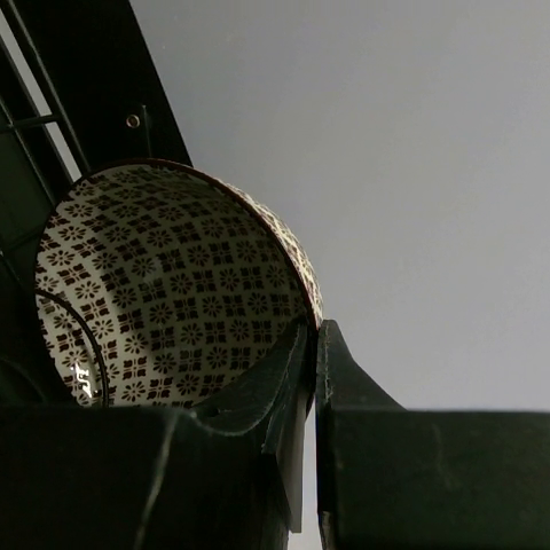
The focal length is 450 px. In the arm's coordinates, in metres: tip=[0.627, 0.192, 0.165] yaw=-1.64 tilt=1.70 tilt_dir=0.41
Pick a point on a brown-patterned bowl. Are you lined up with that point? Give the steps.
Brown-patterned bowl: pixel (185, 277)
Where the gripper would land if lowered straight down: (13, 401)
Offset right in the image ≈ -0.017 m, ignoring height (the point only appears right of the landing spot because of the viewpoint)
Offset up in the image ≈ 0.040 m
Image right, in the arm's axes = (cos(yaw), sin(yaw)) = (cos(-1.64), sin(-1.64)) = (-0.069, -0.998)
Image up, in the arm's axes = (-sin(yaw), cos(yaw)) = (0.998, -0.069)
Move = offset right · image right + offset up · image up = -0.017 · (-0.069, -0.998) + 0.040 · (0.998, -0.069) = (0.041, 0.014) m
Target = tip + move = (0.627, 0.192) + (0.041, 0.014) = (0.668, 0.206) m
Length of the move = √(0.041² + 0.014²) = 0.043 m
Lined up (within 0.02 m)? 0.043 ≥ 0.02, so no
